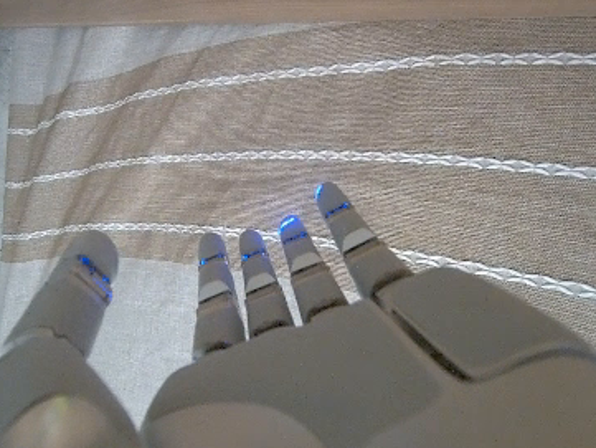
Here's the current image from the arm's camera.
How far is the striped curtain near <532, 146> located from the spot at pixel <223, 147>?
A: 81.4 cm B: 38.6 cm C: 361.3 cm D: 171.5 cm
=> B
how far away is the striped curtain near <532, 146> from the camera in this shot
A: 17.1 cm B: 26.9 cm C: 42.3 cm D: 66.5 cm
=> C
Estimate how far from the lens the spot at pixel <162, 85> is.
A: 41.4 cm B: 60.4 cm
=> B
The spot at pixel <352, 35> closer than 30 cm to the lens?
A: No B: Yes
=> A
The spot at pixel <223, 147> and the spot at pixel <411, 71>: which of them is farther from the lens?
A: the spot at pixel <411, 71> B: the spot at pixel <223, 147>
=> B
Tell me the distance between the camera and the spot at pixel <577, 70>.
A: 41.8 cm B: 25.0 cm C: 69.9 cm D: 116.8 cm
=> A
Let me know the depth of the spot at pixel <595, 76>.
A: 41.2 cm B: 78.9 cm
=> A
